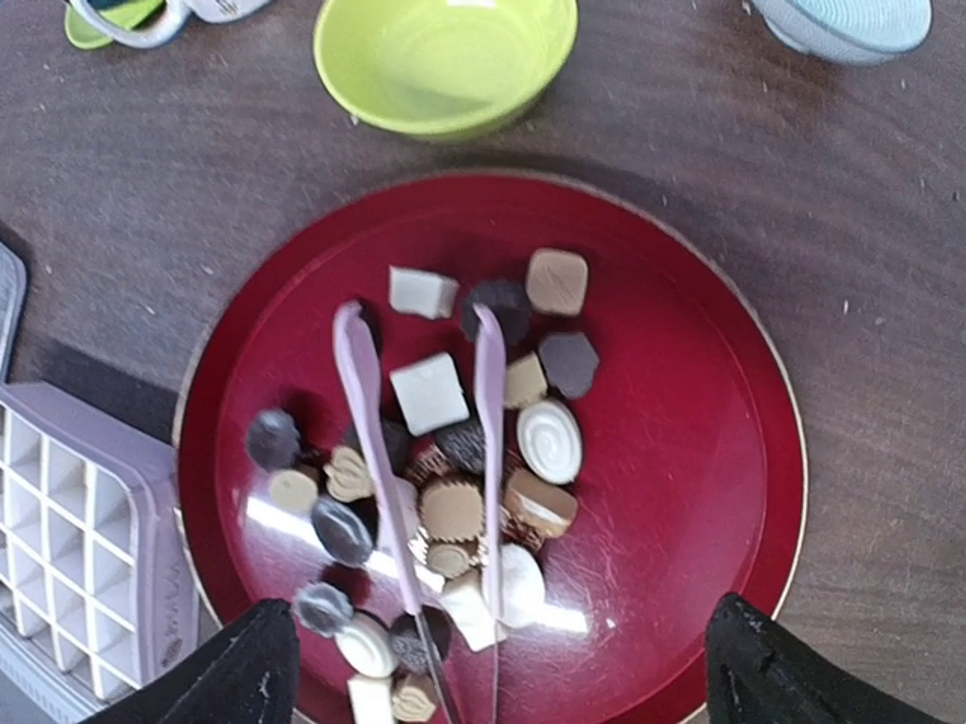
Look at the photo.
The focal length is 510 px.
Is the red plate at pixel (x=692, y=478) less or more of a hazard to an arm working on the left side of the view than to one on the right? less
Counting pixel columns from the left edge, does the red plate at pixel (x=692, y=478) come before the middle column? no
